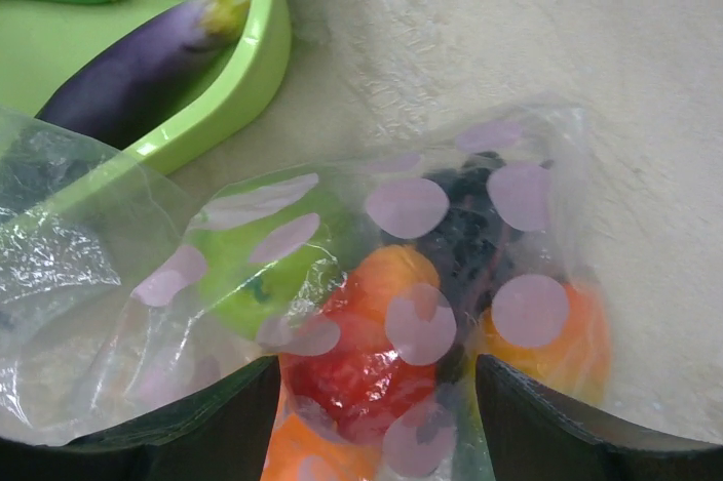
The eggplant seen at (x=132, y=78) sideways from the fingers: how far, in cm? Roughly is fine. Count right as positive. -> -12
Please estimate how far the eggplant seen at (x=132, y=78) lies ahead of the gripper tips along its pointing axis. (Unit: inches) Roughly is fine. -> 6
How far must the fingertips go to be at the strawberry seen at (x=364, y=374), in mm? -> 13
